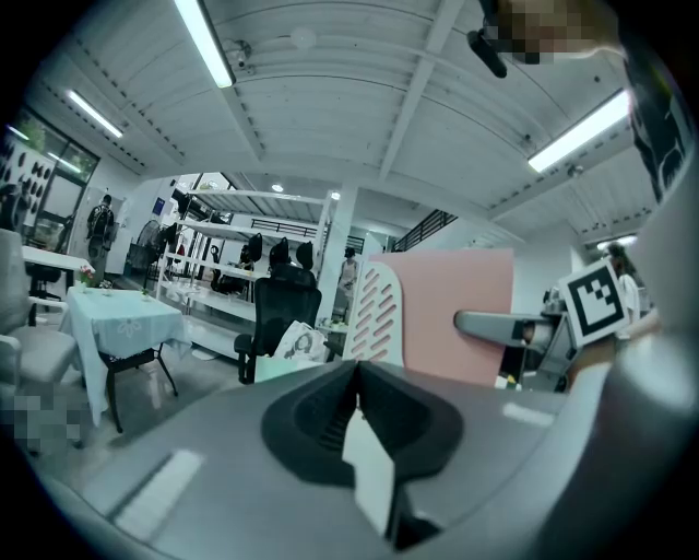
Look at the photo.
**Question:** Give me the range from the camera to point 412,265. Use a full sentence.
**Answer:** Point 412,265 appears at a camera distance of 0.26 m.

**Question:** Find the depth of point 285,165. Use a full sentence.
**Answer:** Along the camera's viewing axis, point 285,165 is 2.09 m out.

**Question:** Tell me: point 307,163 or point 370,275, which is nearer the camera? Use a full sentence.
**Answer:** Depth-wise, of point 307,163 and point 370,275, the nearer is point 370,275.

**Question:** Estimate how far from the lens point 443,187 is. Use a full sentence.
**Answer:** From the viewpoint of this photo, point 443,187 is 2.25 m away.

**Question:** Please report the distance between the lens and point 459,201. Use a full sentence.
**Answer:** Along the camera's viewing axis, point 459,201 is 2.32 m out.

**Question:** Less than 0.8 m between the lens and point 380,132?
**Answer:** Nope.

**Question:** Measure point 443,187 to point 412,265, straight line. Use a full sentence.
**Answer:** Point 443,187 and point 412,265 are 2.80 m apart.

